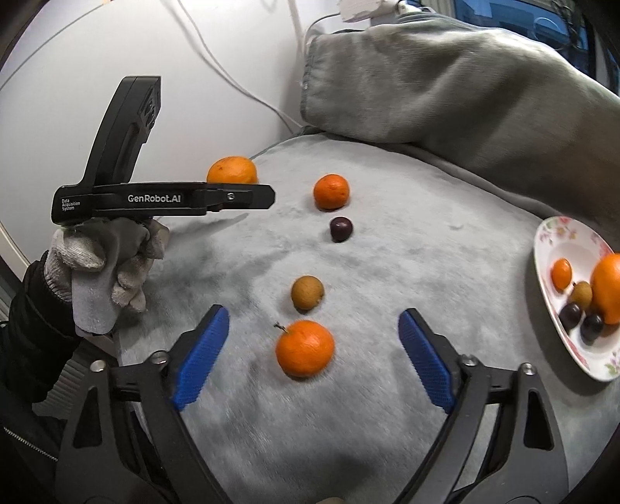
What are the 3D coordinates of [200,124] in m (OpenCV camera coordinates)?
(-0.174, -0.190, 0.312)

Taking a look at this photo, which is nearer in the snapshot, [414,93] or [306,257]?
[306,257]

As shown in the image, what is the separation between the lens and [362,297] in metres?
0.17

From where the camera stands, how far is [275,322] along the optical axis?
17.0cm

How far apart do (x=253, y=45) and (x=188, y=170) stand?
0.24m

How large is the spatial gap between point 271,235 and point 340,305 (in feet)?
0.35

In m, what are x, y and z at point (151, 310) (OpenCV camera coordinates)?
(-0.159, 0.065, 0.192)

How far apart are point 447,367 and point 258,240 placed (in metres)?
0.21

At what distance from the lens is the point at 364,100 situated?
306 millimetres

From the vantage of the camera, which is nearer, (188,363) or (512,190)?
(188,363)

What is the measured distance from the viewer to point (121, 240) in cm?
13.3

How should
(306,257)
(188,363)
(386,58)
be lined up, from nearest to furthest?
(188,363) → (306,257) → (386,58)

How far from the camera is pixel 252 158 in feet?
1.28

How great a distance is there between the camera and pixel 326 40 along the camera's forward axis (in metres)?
0.29

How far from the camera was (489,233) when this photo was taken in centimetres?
18.9

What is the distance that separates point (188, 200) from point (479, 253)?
231 mm

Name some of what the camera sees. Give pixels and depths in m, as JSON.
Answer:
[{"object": "stemmed mandarin", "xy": [304, 347], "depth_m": 0.126}, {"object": "brown longan", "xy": [307, 292], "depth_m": 0.165}]

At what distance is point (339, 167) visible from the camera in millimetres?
313
